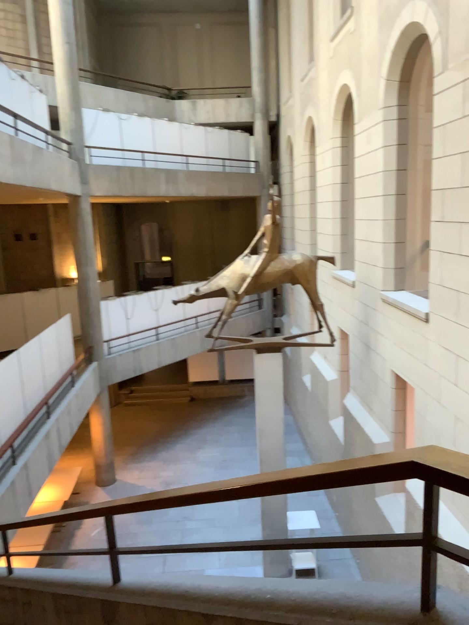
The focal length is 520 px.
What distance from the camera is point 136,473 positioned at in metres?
2.47

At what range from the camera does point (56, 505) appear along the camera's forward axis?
321cm

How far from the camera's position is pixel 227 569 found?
213 cm

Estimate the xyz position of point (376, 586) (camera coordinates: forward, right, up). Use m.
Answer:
(1.61, 0.44, -0.87)

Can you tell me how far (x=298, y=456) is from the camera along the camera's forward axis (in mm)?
2012

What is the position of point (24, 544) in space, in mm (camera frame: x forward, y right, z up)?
(3523, -1411, -1612)

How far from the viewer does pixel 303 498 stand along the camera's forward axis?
5.86ft

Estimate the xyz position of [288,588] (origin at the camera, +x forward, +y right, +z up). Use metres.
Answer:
(1.76, 0.18, -0.95)

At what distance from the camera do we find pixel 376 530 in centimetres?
160

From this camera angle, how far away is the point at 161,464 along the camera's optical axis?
2.45m

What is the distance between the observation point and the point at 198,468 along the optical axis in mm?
2262

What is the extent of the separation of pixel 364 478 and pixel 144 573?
181 cm

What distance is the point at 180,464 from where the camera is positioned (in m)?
2.37

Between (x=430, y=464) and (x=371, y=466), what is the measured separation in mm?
173
